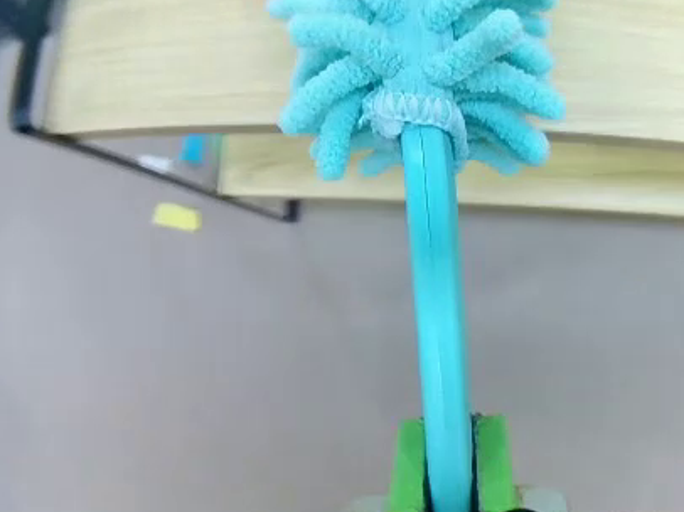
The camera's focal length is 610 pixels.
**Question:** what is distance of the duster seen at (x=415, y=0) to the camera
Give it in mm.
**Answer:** 123 millimetres

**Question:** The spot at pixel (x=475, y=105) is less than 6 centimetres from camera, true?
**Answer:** no

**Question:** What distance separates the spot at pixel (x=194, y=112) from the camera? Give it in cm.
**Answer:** 20.6 centimetres

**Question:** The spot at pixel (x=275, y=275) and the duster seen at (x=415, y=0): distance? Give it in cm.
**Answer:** 44.1 centimetres

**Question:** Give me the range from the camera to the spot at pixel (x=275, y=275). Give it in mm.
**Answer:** 552 millimetres

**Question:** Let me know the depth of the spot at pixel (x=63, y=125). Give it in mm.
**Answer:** 219 millimetres

